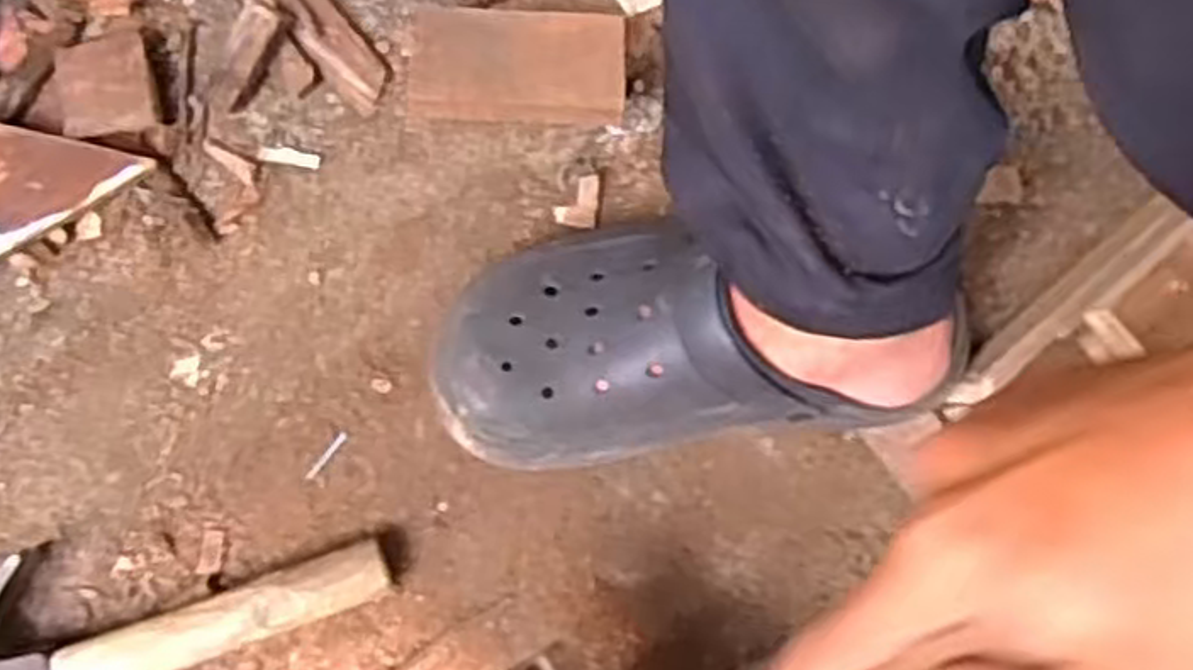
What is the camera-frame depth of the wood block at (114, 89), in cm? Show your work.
Opposite edges: (115, 27), (137, 135)
True span across the view ≈ 6.2 cm
Span in the image = √((137 − 115)² + (135 − 27)²) = 110 px
Focal length ≈ 1190 px
Depth = focal length × true span ÷ span in the image = 1190 × 6.2 ÷ 110 = 67.1 cm
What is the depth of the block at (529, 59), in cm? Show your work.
Opposite edges: (407, 63), (626, 70)
True span across the view ≈ 12.4 cm
Span in the image = √((626 − 407)² + (70 − 63)²) = 219 px
Depth = focal length × true span ÷ span in the image = 1190 × 12.4 ÷ 219 = 67.4 cm
